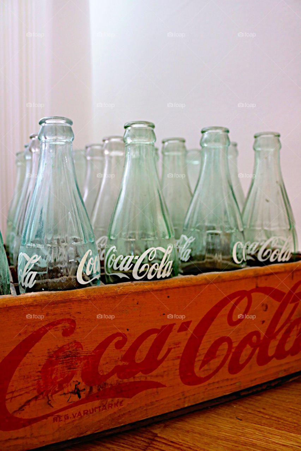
Measured from the camera, the farther of the point at column 262, row 195 and the glass bottle near column 57, row 220 is the point at column 262, row 195.
Measured from the camera, the farther of the bottle lip near column 55, row 120 and the point at column 294, row 369 is the point at column 294, row 369.
The point at column 217, row 249 appears at a camera distance of 18 in.
The distance from the bottle lip near column 55, row 120 to the point at column 217, row 249 is 7 in.
From the lens, the point at column 246, row 371 is about 17 in away.
